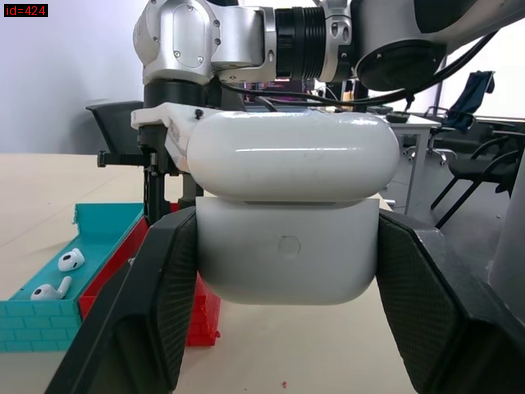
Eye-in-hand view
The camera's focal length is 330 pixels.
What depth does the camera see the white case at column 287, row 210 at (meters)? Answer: 0.084m
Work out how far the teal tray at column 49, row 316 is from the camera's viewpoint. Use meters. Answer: 0.218m
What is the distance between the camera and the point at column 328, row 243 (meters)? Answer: 0.083m
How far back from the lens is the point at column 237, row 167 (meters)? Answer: 0.075m
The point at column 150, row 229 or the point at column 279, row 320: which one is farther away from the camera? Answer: the point at column 279, row 320
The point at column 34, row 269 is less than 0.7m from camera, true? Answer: yes
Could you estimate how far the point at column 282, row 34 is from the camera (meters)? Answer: 0.245m
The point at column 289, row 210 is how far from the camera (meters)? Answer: 0.084m
